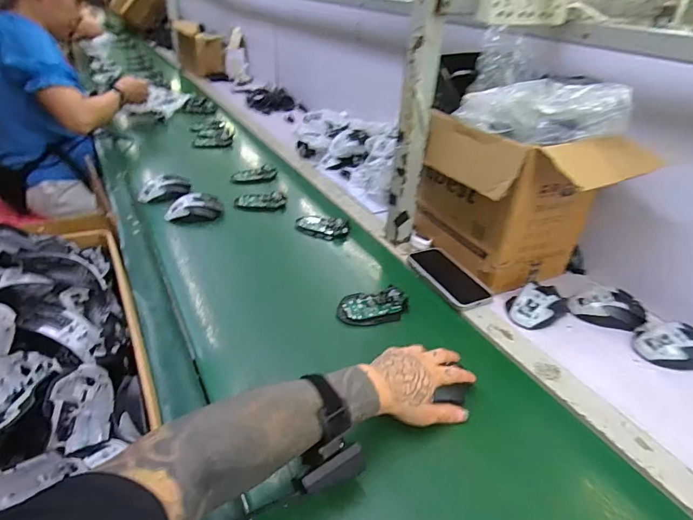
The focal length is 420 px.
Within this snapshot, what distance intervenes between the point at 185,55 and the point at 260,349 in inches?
78.08

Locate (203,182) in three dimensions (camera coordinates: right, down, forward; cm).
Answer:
(-35.0, -19.1, 103.4)

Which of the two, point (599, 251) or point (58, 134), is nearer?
point (599, 251)

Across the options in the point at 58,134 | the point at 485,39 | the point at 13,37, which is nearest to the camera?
the point at 485,39

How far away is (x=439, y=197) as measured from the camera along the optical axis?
2.525 feet

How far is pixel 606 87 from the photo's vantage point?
601 mm

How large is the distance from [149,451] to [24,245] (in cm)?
46.1

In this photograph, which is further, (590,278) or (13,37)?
(13,37)

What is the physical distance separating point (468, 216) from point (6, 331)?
0.663m

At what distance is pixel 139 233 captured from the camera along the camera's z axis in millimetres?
829

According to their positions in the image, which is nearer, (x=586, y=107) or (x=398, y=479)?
(x=398, y=479)

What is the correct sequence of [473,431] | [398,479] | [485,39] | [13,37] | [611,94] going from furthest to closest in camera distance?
[13,37], [485,39], [611,94], [473,431], [398,479]

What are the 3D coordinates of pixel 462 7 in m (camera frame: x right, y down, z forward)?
(0.177, -0.385, 0.642)

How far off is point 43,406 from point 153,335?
0.479ft

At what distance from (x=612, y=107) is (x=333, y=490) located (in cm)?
59.7

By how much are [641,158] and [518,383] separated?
35.3 centimetres

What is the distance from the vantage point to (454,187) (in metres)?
0.731

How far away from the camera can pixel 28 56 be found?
1.090 metres

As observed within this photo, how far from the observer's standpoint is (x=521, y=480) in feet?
1.518

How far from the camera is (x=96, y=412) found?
50.8 centimetres

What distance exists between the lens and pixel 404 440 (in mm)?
490

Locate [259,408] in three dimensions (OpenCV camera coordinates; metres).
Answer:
(-0.071, 0.122, 0.346)

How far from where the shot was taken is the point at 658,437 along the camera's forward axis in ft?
1.738
